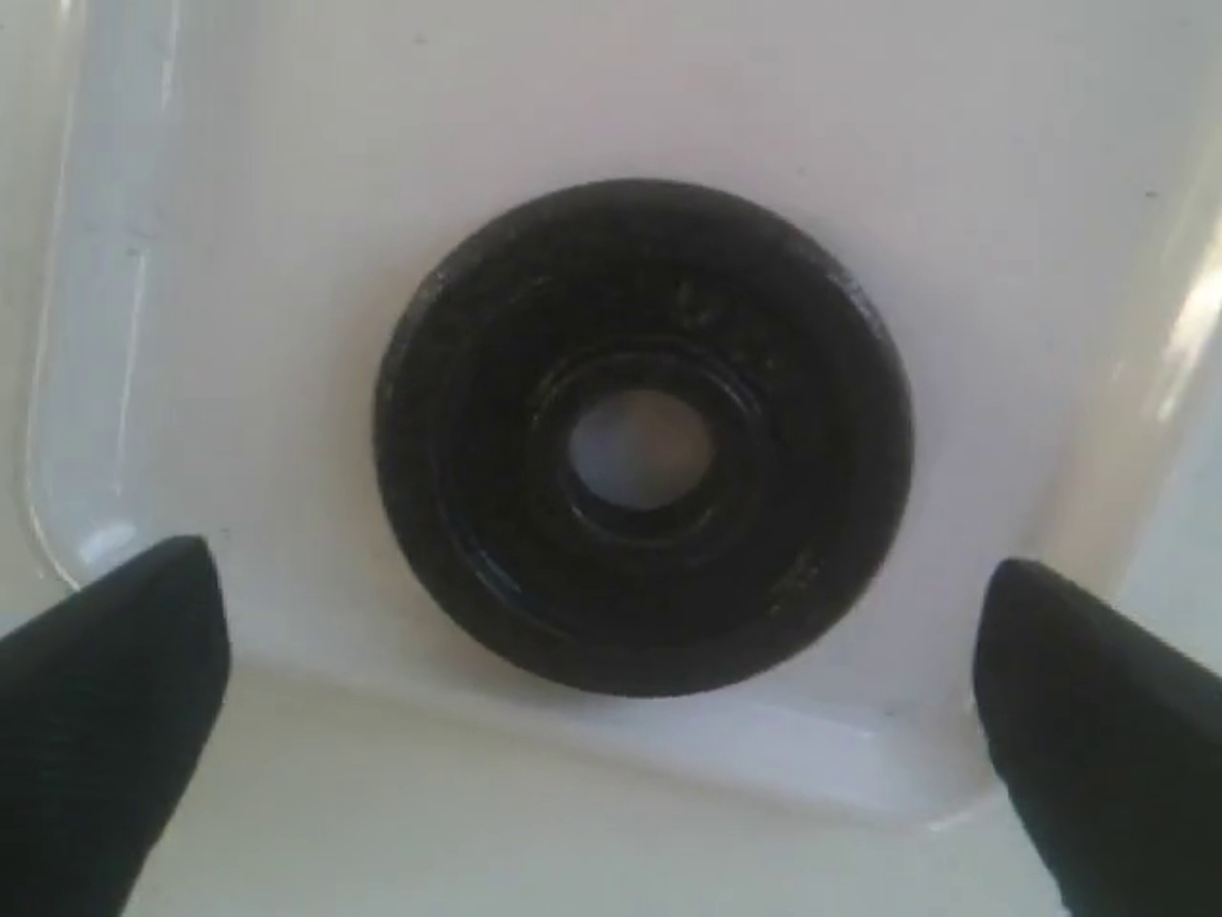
1. Estimate the distance between the camera and the tray.
Roughly 0.168 meters from the viewpoint.
2. Let's figure out how wide the black plate is.
About 0.094 meters.
